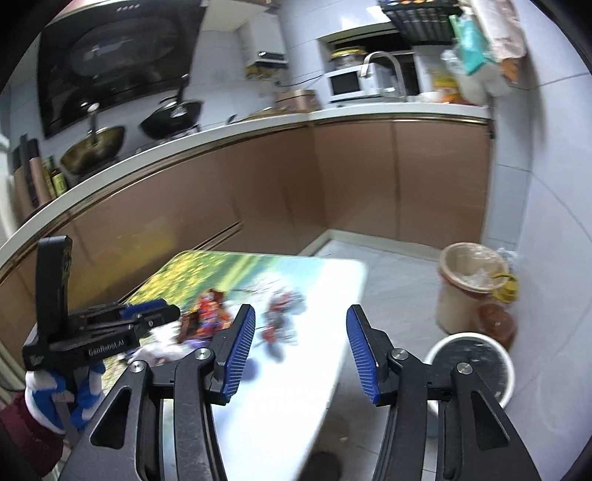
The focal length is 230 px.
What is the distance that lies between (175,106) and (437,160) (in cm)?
114.2

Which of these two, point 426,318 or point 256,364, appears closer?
point 256,364

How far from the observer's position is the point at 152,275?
647mm

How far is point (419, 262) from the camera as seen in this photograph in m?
1.123

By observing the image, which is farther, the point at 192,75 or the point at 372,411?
the point at 192,75

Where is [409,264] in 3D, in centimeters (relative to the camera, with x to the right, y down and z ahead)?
(58.2, 6.9, 112.9)

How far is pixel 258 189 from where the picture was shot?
0.946 metres

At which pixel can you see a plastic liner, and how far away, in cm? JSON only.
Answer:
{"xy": [474, 285], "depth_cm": 55.0}

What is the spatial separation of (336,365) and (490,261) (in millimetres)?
756

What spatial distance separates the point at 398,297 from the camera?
95.7 cm

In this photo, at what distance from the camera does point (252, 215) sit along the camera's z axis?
95.4 centimetres

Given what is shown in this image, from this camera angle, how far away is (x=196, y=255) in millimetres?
648

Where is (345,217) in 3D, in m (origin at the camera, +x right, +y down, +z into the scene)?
(0.266, -0.206, 1.323)

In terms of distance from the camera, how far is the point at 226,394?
63mm

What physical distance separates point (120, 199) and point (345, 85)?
158.4 centimetres

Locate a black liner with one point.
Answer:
(470, 366)

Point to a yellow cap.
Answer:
(507, 290)

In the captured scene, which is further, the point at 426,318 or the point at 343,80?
the point at 343,80

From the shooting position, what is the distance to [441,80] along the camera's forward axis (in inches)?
34.61

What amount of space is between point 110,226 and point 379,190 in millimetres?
1166
